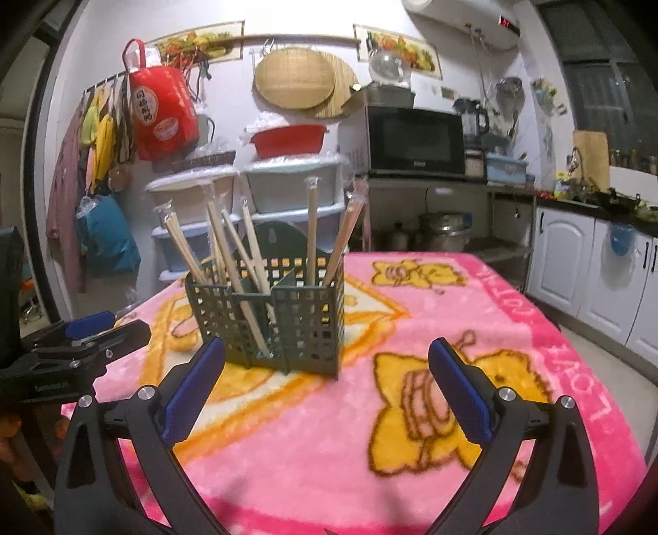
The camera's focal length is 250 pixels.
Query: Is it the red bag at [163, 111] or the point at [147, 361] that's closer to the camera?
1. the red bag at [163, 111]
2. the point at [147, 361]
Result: 2. the point at [147, 361]
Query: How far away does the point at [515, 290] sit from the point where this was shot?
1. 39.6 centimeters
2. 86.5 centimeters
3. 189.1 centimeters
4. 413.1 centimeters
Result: 1. 39.6 centimeters
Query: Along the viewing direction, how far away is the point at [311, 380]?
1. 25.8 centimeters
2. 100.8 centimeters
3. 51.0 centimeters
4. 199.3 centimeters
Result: 1. 25.8 centimeters
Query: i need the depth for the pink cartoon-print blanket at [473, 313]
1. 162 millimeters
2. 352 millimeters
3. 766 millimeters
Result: 2. 352 millimeters
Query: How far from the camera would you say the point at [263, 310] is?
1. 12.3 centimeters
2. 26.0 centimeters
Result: 2. 26.0 centimeters
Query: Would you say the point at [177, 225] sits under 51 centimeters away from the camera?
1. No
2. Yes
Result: 2. Yes
